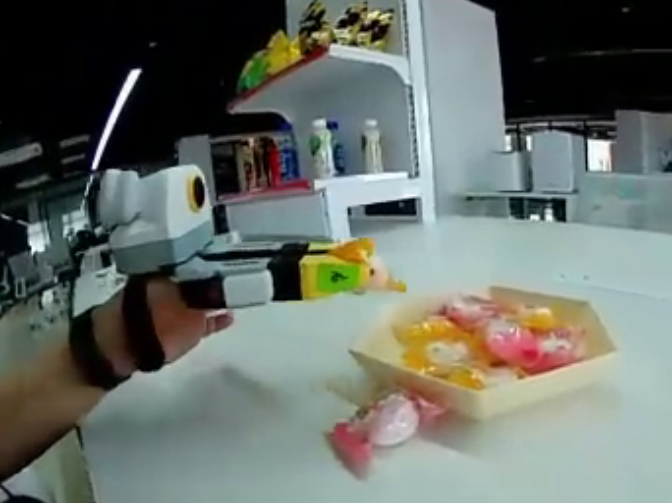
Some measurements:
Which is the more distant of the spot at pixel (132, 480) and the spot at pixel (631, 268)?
spot at pixel (631, 268)
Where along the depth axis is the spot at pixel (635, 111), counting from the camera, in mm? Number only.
4853
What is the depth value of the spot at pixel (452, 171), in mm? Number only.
2924
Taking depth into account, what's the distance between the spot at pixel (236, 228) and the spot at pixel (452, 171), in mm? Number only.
1916
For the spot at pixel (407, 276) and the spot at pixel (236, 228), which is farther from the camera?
spot at pixel (236, 228)
